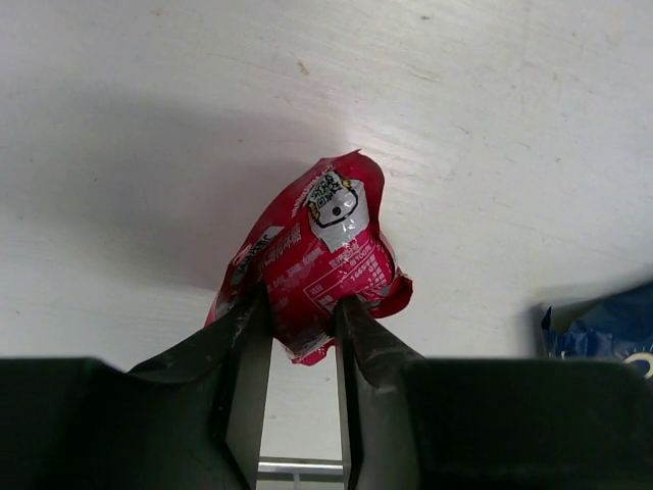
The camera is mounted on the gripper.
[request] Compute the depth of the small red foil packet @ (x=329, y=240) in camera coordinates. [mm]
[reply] approximately 116 mm
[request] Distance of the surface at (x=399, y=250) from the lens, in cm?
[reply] approximately 15.8 cm
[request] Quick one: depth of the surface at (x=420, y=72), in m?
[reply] approximately 0.122 m
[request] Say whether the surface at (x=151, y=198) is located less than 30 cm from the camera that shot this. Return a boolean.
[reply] true
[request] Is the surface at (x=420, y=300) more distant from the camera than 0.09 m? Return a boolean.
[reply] true
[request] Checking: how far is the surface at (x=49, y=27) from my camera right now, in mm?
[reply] approximately 105 mm
